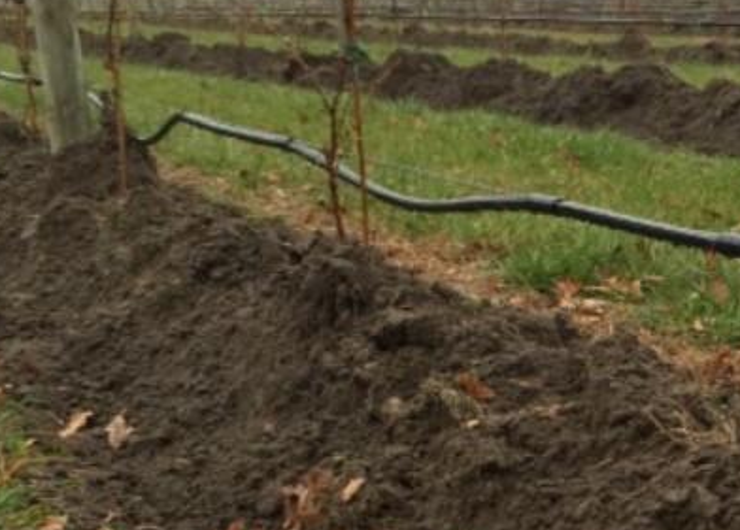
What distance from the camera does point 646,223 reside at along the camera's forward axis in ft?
16.4

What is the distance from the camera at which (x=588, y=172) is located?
28.3 ft

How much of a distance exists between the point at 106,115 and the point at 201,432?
4.35 metres

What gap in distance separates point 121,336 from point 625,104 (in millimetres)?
8409

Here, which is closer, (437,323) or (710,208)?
(437,323)

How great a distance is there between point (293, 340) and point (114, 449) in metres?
0.68

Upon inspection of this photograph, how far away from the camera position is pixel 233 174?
8.62 metres

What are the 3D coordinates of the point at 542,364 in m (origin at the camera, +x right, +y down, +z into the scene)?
(0.49, 0.29, 3.81)

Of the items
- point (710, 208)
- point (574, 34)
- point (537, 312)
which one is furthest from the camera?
point (574, 34)

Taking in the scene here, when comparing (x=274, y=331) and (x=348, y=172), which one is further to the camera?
(x=348, y=172)

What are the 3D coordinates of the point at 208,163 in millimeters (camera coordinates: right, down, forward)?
(-1074, -671, 9059)

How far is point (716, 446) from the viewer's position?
3.06m

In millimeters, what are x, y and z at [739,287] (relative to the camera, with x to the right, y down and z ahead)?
(1418, 87, 5117)

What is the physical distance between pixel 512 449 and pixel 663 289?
2.21 metres

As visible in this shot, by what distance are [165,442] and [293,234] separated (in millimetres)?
2035

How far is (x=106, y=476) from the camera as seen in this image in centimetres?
394

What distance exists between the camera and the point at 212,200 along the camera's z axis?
7.57 m

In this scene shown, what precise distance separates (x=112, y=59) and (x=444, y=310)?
3191 millimetres

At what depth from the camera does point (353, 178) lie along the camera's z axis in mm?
7288

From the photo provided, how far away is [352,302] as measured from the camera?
176 inches

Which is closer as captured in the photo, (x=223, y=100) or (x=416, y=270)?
(x=416, y=270)

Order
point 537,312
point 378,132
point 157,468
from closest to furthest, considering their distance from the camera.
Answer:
point 157,468
point 537,312
point 378,132

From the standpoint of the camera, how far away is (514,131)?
34.7 feet
